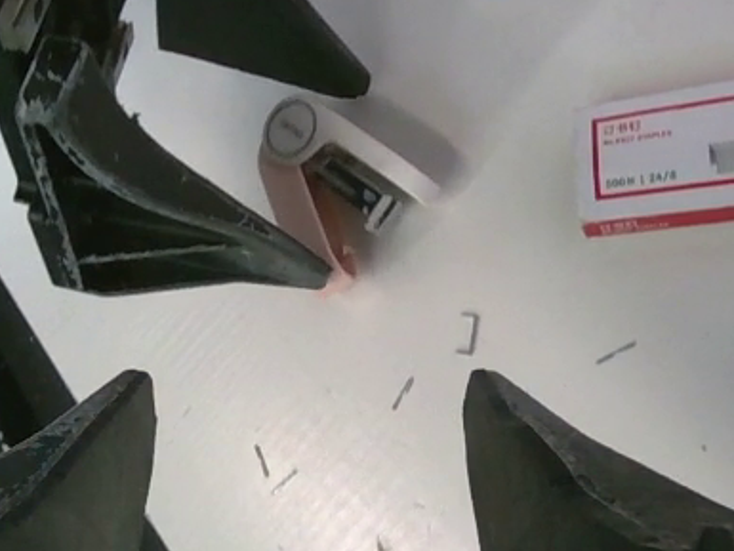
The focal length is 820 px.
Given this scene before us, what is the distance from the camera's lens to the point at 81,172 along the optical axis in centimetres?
21.5

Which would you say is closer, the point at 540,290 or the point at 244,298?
the point at 540,290

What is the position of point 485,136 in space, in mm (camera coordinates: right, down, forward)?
(40, -47, 284)

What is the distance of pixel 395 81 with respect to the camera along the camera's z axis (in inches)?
12.03

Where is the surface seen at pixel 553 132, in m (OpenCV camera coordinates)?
(0.061, -0.047, 0.273)

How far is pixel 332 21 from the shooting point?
32.6 centimetres

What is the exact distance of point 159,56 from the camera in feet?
1.203

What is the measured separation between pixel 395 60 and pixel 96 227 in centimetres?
13.3

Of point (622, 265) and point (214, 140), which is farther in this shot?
point (214, 140)

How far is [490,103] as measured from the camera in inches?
11.25

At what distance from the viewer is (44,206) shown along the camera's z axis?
0.218 meters

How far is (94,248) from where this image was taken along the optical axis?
240 mm

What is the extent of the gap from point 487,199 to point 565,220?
0.028m

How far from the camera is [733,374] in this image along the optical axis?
0.763ft

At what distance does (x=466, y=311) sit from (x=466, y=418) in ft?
0.412

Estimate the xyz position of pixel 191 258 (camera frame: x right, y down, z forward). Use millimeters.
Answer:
(-54, -5, 251)

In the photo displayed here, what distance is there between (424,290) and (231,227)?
0.077 meters

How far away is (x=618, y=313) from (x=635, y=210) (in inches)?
1.25

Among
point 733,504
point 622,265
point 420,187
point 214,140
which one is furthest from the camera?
point 214,140

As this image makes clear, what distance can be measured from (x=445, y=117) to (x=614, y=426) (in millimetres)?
120

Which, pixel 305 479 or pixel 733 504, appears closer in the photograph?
pixel 733 504

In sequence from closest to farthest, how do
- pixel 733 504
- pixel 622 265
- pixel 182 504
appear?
pixel 733 504 < pixel 622 265 < pixel 182 504

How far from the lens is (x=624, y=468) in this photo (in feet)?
0.328
